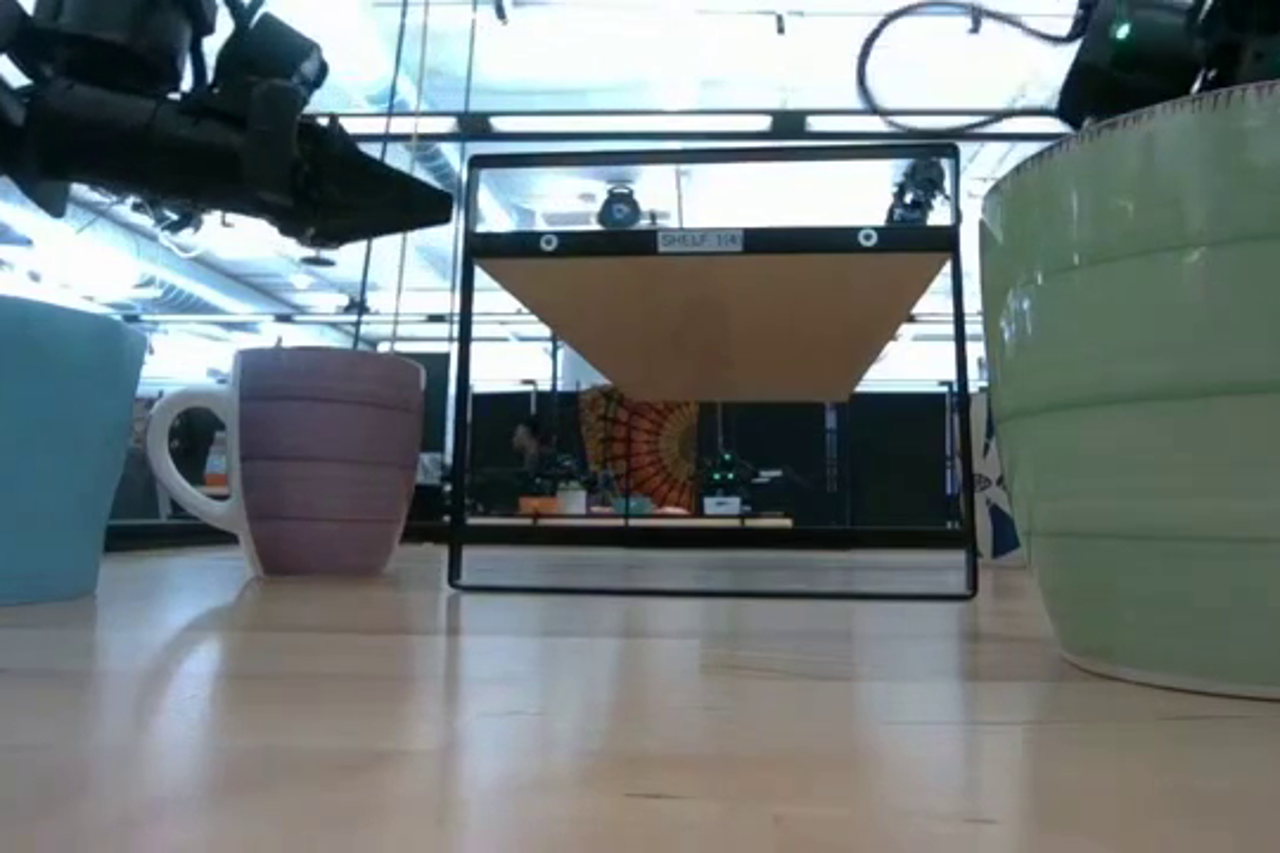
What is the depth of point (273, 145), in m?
0.38
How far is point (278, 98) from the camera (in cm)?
37.4
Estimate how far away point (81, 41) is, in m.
0.41
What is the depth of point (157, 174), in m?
0.42
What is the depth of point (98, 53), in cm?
41.7
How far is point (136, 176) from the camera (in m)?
0.42
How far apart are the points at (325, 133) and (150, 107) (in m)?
0.09
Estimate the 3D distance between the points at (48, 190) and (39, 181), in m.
0.01
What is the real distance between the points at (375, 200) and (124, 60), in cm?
14.8
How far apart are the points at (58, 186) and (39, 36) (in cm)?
7.6
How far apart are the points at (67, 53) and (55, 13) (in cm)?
2.7
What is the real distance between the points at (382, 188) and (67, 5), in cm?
18.1
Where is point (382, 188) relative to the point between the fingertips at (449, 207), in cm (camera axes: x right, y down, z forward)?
-2.5, 0.1, -4.1
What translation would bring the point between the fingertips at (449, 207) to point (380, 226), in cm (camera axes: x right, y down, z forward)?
-4.7, 1.0, 0.7
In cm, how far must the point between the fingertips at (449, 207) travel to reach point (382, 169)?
5.0
